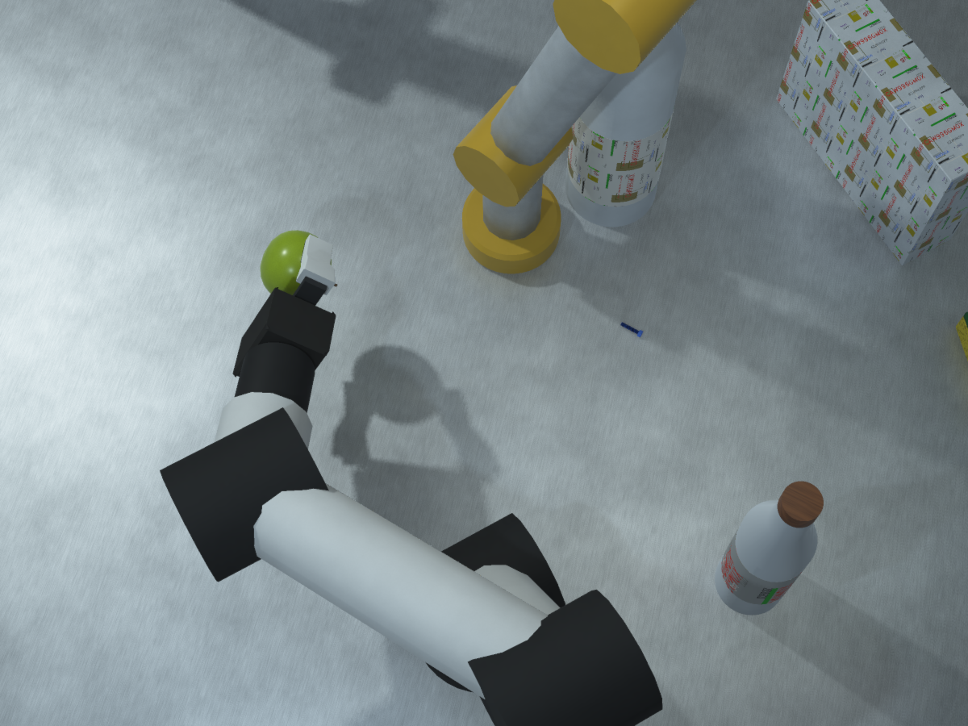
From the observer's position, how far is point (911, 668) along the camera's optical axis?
1.212 m

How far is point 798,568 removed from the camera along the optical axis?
43.35 inches

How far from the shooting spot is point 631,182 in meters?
1.301

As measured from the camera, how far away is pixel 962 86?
4.708ft

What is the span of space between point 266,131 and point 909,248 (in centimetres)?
62.6

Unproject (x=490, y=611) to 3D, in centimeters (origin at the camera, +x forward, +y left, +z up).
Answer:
(95.7, -0.4, -16.6)

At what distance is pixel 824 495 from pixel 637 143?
1.153 feet

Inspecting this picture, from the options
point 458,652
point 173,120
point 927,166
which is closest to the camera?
point 458,652

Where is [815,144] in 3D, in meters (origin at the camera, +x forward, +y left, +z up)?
(1.399, -0.323, 0.212)

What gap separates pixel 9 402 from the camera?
1.309 metres

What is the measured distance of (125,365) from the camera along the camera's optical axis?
52.08 inches

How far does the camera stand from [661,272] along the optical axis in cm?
135.7

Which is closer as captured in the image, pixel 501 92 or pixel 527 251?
pixel 527 251

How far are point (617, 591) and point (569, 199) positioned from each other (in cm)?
38.4

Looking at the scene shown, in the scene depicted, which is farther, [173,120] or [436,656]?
[173,120]

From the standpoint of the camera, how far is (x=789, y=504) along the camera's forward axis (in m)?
1.028

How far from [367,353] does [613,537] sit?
282mm

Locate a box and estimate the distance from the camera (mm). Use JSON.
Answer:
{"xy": [880, 122], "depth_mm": 1270}
